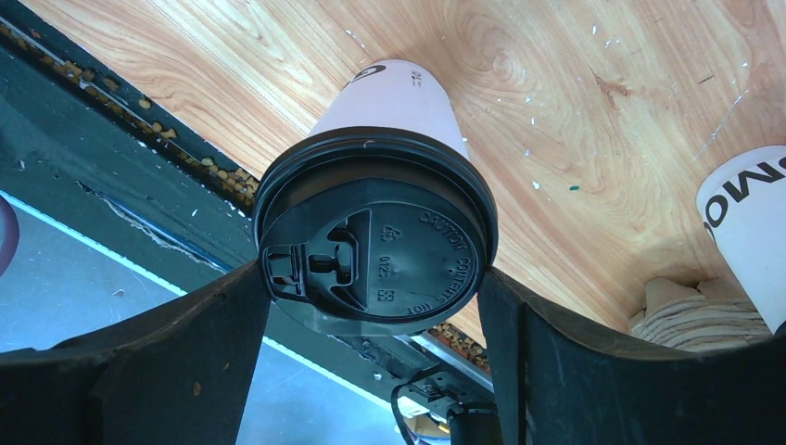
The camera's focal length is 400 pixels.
Query: The white cup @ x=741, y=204 never gets reached by a sideways scan starting at the image centre if the scan goes which way, left or right?
Result: left
Query: For an arm entering from the left edge of the camera's view, which of the black lid or the white cup is first in line?
Result: the black lid
Query: Suppose you skip the black lid except when it is farther from the camera than the white cup. Do you skip the black lid?
Result: yes
